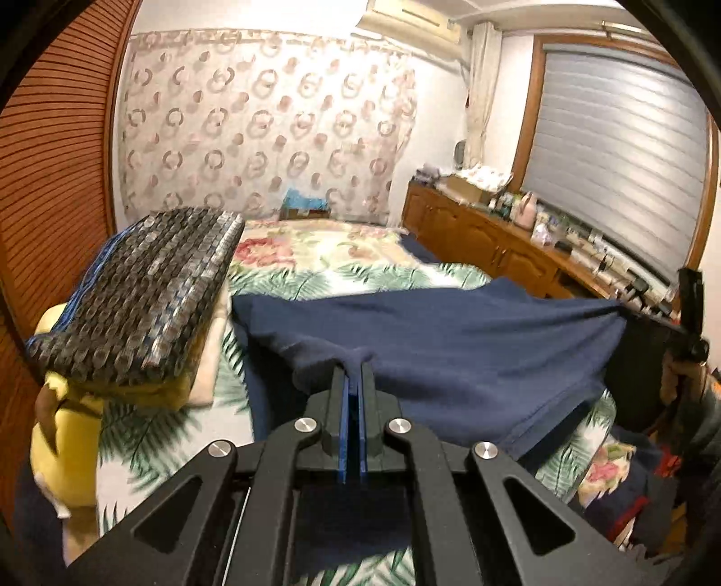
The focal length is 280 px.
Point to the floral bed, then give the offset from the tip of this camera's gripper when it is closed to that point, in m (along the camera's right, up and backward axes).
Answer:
(325,252), offset (-0.121, 0.254, -1.020)

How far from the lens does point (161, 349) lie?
0.167 m

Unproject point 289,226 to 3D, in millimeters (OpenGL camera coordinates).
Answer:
(-328, 395, -1336)

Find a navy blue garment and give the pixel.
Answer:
[450, 342]

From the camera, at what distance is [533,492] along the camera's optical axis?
1.73 inches

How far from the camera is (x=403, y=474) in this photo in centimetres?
6.1

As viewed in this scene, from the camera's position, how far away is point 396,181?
210.7 centimetres

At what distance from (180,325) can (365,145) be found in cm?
206.8

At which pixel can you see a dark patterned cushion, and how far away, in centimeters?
(144,288), 21.5 centimeters

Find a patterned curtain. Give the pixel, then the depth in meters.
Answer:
[266,121], 1.538 meters

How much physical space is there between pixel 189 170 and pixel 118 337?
193.0 centimetres

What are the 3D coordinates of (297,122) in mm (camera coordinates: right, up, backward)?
(-397, 1282, -1616)

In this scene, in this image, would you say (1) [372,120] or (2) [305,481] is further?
(1) [372,120]

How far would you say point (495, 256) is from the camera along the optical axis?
146.3 cm

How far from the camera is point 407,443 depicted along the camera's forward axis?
0.220 ft

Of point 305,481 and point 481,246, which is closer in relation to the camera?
point 305,481

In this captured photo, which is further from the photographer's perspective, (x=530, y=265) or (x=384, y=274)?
(x=530, y=265)

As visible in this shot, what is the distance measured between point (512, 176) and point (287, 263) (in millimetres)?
1715

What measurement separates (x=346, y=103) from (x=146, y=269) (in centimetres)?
198.5

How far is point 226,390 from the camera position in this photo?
9.42 inches

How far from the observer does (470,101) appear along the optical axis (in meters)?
1.640
